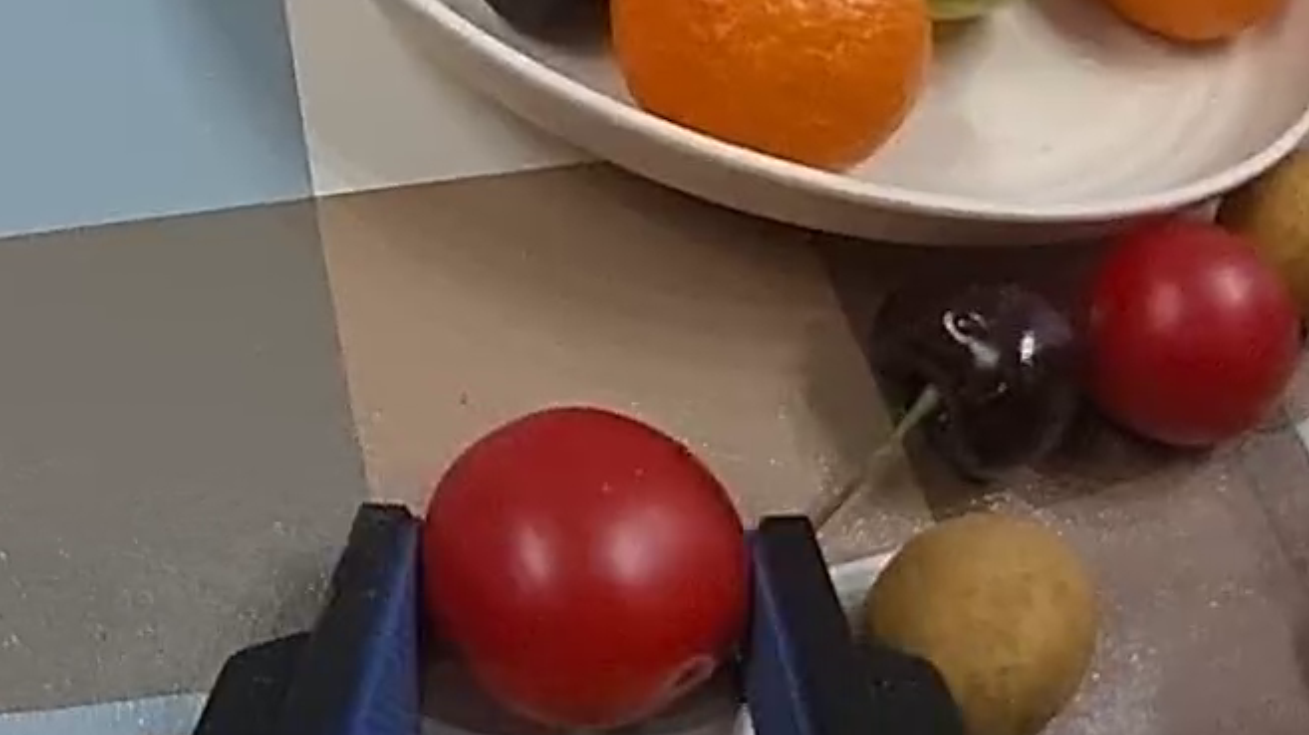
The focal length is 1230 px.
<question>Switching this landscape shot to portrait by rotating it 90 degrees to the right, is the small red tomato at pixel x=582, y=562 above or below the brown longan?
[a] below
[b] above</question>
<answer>[b]</answer>
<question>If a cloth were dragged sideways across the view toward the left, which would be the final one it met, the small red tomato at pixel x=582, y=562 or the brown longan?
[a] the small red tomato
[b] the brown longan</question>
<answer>[a]</answer>
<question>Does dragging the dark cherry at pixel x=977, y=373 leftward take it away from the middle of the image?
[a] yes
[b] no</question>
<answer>[b]</answer>
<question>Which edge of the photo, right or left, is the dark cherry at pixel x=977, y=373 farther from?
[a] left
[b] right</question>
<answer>[a]</answer>
